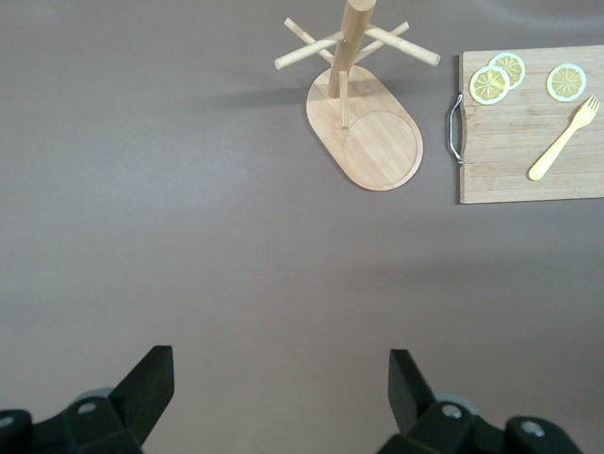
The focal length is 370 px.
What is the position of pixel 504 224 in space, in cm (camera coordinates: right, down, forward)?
(34.0, -0.5, 61.2)

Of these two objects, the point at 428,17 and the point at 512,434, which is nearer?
the point at 512,434

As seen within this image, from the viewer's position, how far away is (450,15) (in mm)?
584

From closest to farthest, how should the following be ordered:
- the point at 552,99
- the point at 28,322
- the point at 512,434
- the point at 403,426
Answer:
the point at 512,434
the point at 403,426
the point at 552,99
the point at 28,322

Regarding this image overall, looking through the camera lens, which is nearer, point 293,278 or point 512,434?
point 512,434

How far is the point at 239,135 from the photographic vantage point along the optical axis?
0.602 metres

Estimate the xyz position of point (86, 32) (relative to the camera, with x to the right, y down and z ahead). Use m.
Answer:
(-0.346, -0.312, 0.590)

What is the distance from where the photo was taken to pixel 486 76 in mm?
575

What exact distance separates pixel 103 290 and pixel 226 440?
0.337 metres

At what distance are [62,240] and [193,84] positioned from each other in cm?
33.9

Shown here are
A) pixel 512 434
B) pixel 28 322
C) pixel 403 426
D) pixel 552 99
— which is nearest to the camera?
pixel 512 434

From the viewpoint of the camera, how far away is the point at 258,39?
1.938 ft

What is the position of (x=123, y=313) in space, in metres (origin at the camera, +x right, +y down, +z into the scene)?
(-0.304, 0.147, 0.623)

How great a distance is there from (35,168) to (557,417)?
39.00 inches

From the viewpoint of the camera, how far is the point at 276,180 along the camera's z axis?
1.992 feet

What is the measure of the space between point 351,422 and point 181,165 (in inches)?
20.83

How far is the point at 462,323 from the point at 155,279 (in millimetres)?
528

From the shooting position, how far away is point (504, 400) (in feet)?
2.078

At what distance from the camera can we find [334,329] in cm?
62.5

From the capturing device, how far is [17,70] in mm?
594

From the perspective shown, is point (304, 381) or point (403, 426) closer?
point (403, 426)

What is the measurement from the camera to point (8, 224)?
61.1cm

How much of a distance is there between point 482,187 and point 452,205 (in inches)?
2.13
